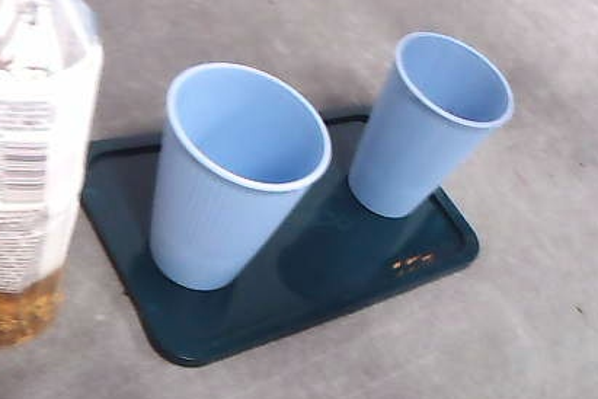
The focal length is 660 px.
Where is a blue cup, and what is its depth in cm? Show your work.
Location: (424, 134)
Edges: (349, 180), (482, 54)
Size in the image = √((482 - 349)² + (180 - 54)²) = 183 px
Physical size ≈ 12.3 cm
Depth = focal length × physical size / size in the image = 660 × 12.3 / 183 = 44.4 cm
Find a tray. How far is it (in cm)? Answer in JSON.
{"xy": [336, 258], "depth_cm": 44.7}
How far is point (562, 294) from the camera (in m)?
0.52
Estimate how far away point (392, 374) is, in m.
0.41
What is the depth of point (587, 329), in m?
0.51
